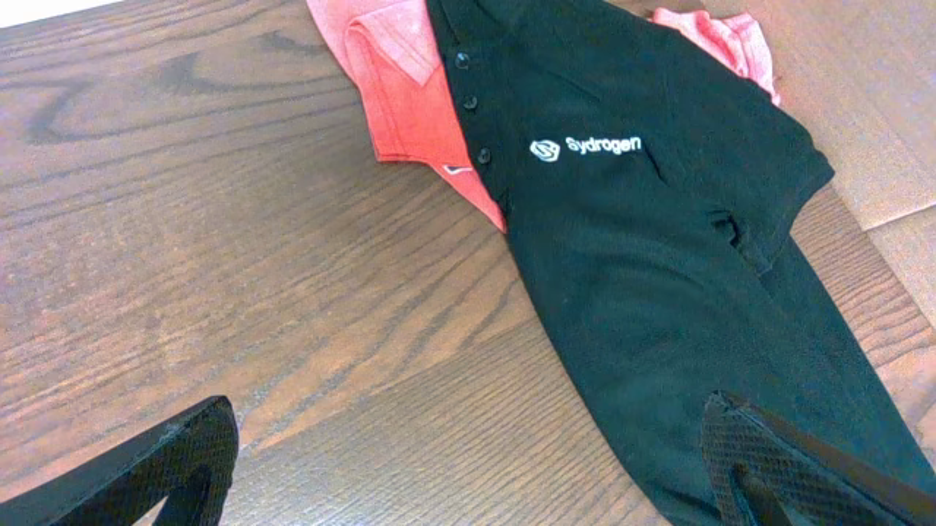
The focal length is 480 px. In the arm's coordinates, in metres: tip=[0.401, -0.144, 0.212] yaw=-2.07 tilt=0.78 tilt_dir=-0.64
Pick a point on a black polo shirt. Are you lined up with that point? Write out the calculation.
Black polo shirt: pixel (651, 173)
Where the gripper would land if lowered straight down: (414, 431)
Gap right in the image ~ 0.169 m
Gap up in the image ~ 0.185 m
Image right, in the arm's axes = (cos(yaw), sin(yaw)) = (cos(-2.07), sin(-2.07)) = (-0.479, -0.878)
Image up, in the arm's axes = (-sin(yaw), cos(yaw)) = (0.878, -0.479)
Move = gap right * image right + gap up * image up = 0.169 * (-0.479, -0.878) + 0.185 * (0.878, -0.479) = (0.081, -0.237) m
Target = tip + move = (0.401, -0.144) + (0.081, -0.237) = (0.482, -0.381) m
Length of the move = sqrt(0.081**2 + (-0.237)**2) = 0.250 m
Lined up (within 0.02 m)? 0.250 >= 0.02, so no
